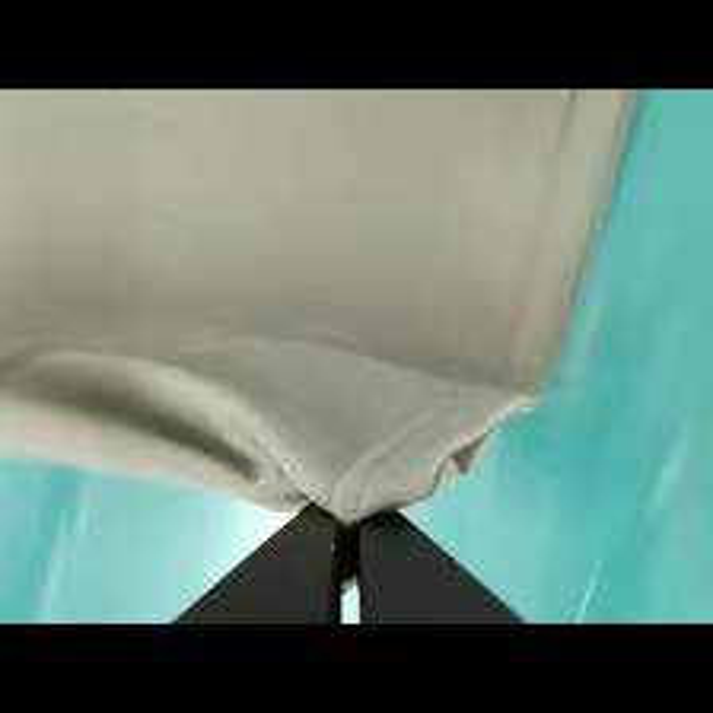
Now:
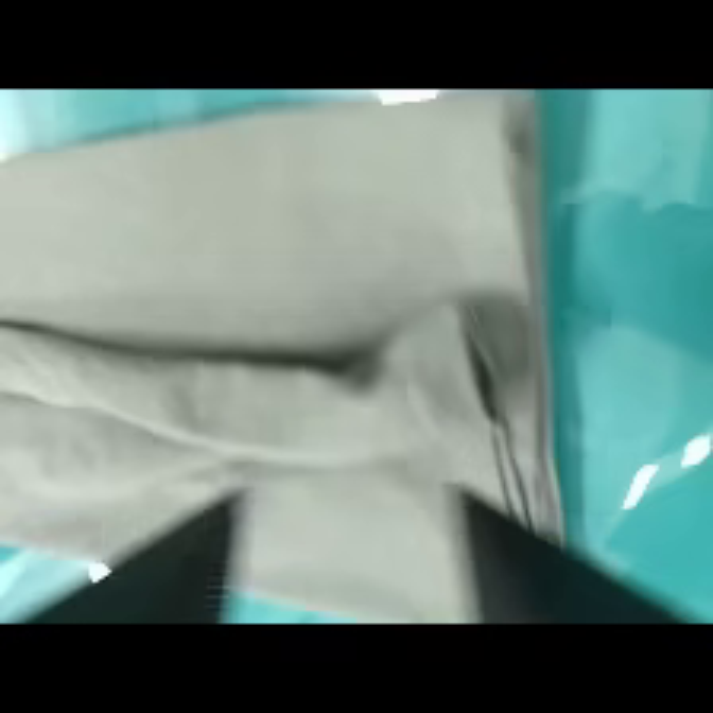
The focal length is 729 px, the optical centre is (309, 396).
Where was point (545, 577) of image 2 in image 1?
on the gripper
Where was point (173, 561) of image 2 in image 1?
on the gripper
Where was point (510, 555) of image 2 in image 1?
on the gripper
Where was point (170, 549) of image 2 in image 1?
on the gripper
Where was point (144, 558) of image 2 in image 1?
on the gripper
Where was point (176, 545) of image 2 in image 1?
on the gripper
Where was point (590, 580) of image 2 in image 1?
on the gripper
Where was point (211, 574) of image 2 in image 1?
on the gripper
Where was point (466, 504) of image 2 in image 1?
on the gripper
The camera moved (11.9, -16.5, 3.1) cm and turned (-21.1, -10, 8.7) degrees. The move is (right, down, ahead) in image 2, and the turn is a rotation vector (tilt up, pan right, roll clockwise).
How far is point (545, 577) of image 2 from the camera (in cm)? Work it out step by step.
Match in image 1: it moves with the camera, so can't triangulate
Estimated depth: about 11.7 cm
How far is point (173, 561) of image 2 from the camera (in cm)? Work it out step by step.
Match in image 1: it moves with the camera, so can't triangulate
Estimated depth: about 12.4 cm
